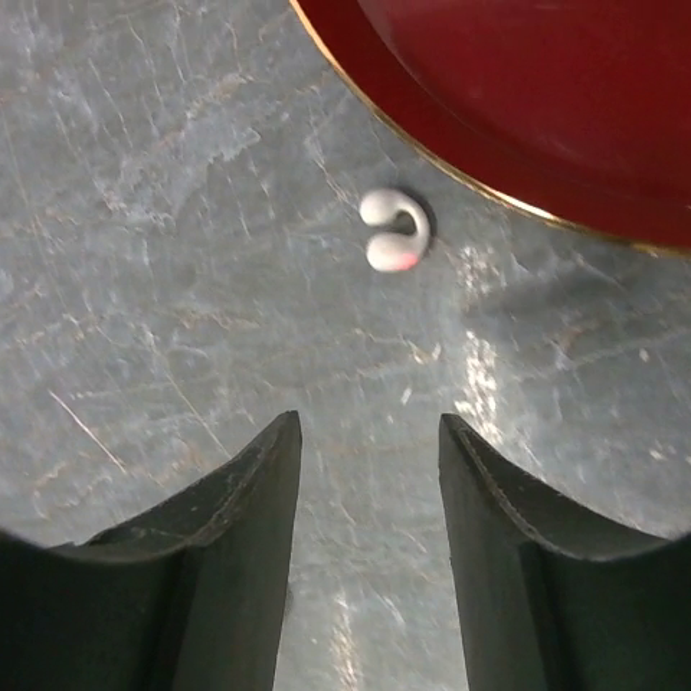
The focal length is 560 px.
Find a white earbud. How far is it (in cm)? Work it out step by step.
Position in the image: (390, 251)
Edges: (390, 188), (402, 269)
Apparent size = √((402 − 390)² + (269 − 188)²) = 82 px
Real size ≈ 2.7 cm
Distance = focal length × real size / apparent size = 560 × 2.7 / 82 = 18.4 cm
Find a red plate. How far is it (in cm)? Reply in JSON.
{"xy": [660, 125], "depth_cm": 15.1}
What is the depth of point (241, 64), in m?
0.21
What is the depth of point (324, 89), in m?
0.20
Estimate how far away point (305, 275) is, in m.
0.22
